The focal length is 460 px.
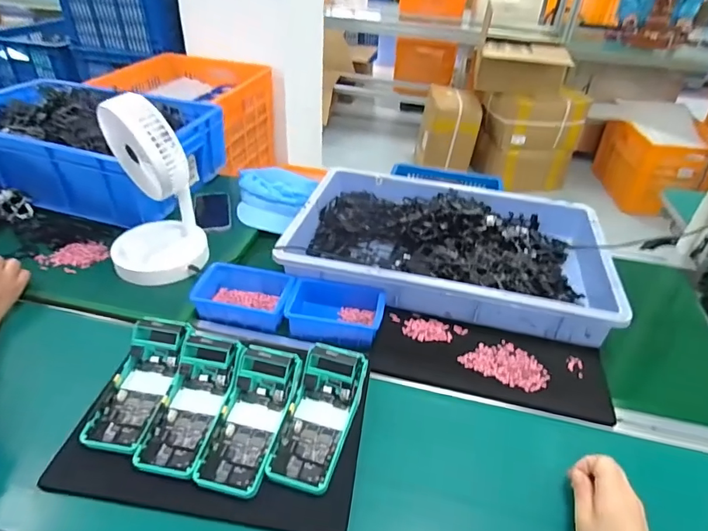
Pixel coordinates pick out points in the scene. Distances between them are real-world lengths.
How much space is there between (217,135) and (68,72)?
58.05 inches

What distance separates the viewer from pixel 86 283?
785 mm

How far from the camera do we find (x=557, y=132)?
8.362 ft

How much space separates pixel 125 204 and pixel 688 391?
1255 mm

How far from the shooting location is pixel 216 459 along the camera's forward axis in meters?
0.530

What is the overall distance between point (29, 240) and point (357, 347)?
0.662 metres

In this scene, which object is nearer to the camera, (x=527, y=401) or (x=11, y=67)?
(x=527, y=401)

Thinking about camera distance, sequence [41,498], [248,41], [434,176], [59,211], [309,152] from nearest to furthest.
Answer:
[41,498], [59,211], [248,41], [434,176], [309,152]

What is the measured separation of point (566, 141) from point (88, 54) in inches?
92.25

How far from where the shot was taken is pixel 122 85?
5.611 ft

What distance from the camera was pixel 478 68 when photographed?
8.317ft

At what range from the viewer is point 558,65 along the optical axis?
7.858 feet

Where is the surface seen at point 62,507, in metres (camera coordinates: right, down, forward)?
(-0.367, 0.304, 0.580)

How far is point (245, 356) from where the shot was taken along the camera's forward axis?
603 mm

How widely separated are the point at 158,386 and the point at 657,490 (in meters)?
0.757

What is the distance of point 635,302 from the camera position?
1106 mm

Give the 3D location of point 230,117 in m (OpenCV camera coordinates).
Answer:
(-0.417, -0.497, 1.555)

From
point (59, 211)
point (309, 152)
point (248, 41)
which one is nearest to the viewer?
point (59, 211)

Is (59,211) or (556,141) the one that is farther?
(556,141)

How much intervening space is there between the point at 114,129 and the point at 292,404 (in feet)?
1.628

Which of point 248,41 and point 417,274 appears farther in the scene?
point 248,41

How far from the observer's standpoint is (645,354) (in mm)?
1114

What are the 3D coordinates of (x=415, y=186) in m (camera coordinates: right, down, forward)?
(0.134, -0.174, 1.012)
